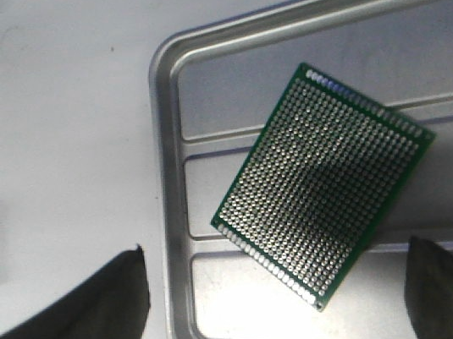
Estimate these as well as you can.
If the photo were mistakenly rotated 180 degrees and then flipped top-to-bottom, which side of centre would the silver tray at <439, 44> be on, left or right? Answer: left
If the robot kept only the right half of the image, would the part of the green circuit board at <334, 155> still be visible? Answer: yes
